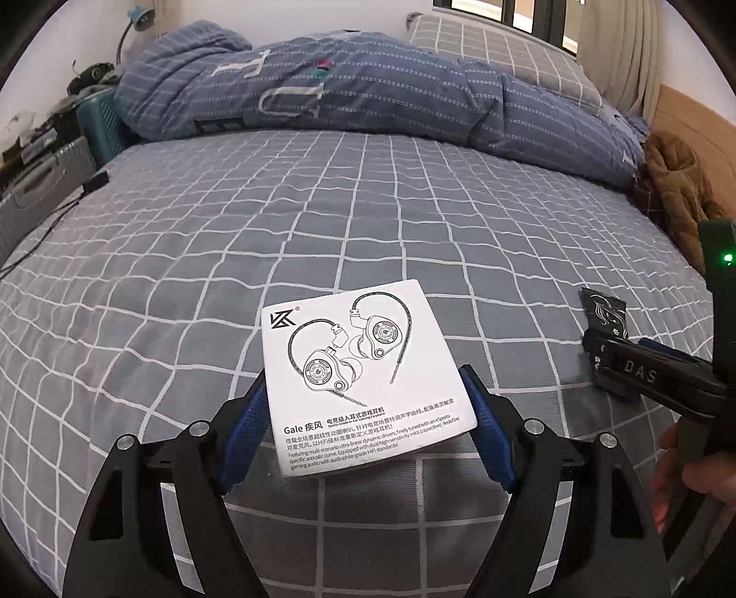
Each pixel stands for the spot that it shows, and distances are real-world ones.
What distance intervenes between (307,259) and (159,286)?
127mm

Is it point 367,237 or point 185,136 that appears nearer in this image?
point 367,237

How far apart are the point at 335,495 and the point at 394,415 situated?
0.061 meters

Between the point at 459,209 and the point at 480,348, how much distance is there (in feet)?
0.670

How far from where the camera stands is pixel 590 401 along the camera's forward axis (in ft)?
0.461

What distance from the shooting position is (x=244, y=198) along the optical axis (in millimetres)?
300

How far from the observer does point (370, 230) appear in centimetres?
25.8

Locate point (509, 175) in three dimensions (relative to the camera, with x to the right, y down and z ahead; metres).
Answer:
(0.284, -0.249, 0.464)

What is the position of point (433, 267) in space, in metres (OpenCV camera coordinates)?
(0.055, -0.028, 0.223)

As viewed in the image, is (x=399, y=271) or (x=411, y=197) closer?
(x=399, y=271)

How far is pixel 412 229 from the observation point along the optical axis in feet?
0.875

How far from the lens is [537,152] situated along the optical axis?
20.21 inches

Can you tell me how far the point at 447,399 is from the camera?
0.092 meters

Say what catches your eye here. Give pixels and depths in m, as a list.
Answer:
- leaflet (364, 368): 0.099 m

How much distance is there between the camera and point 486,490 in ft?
0.364

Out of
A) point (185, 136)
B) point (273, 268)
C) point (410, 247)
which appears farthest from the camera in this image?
point (185, 136)

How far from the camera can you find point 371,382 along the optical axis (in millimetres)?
96

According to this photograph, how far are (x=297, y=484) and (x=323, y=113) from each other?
2.092 feet
